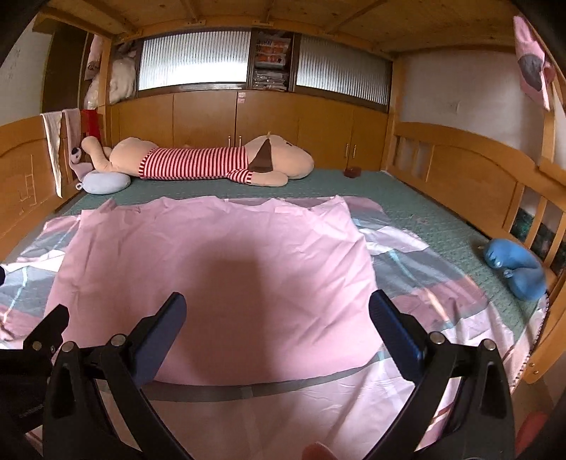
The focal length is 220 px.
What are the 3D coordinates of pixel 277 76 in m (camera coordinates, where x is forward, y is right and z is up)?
(1.245, -0.022, 1.075)

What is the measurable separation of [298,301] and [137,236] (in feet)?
0.886

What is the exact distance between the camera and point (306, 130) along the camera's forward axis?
4.115 feet

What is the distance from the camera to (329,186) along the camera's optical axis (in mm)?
1022

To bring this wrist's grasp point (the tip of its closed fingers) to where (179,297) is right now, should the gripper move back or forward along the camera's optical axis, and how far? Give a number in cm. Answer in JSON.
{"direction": "back", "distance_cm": 3.2}

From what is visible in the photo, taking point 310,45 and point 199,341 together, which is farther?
point 310,45

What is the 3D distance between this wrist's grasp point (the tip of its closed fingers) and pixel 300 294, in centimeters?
13.1

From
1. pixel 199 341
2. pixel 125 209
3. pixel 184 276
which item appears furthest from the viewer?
pixel 125 209

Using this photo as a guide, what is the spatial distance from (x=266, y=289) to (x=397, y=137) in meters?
1.533

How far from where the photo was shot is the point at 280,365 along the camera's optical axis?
7.80 inches

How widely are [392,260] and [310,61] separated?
1.288 meters

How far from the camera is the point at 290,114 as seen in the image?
118.8cm

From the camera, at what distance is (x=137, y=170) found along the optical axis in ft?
2.797

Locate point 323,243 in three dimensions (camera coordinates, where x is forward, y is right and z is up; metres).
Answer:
(0.314, 0.063, -0.019)

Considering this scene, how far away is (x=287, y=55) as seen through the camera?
1.162m

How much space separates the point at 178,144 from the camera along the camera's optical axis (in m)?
1.129

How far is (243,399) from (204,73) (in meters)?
1.476

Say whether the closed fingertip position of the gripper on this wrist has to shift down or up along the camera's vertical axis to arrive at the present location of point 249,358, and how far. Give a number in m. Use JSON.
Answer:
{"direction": "down", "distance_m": 0.097}

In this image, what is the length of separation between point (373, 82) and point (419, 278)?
4.682 ft

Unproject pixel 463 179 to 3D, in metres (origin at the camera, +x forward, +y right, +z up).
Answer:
(0.795, 0.941, 0.261)

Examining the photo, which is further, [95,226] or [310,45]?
[310,45]

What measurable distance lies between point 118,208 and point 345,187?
3.181 ft

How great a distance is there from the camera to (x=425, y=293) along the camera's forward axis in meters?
0.380

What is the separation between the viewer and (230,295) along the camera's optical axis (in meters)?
0.244

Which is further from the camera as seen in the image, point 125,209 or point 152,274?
point 125,209

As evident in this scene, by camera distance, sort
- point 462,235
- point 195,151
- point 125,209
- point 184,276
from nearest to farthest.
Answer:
point 184,276, point 125,209, point 462,235, point 195,151

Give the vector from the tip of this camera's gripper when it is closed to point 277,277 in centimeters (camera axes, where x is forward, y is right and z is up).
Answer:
(13.7, -0.5, -2.3)
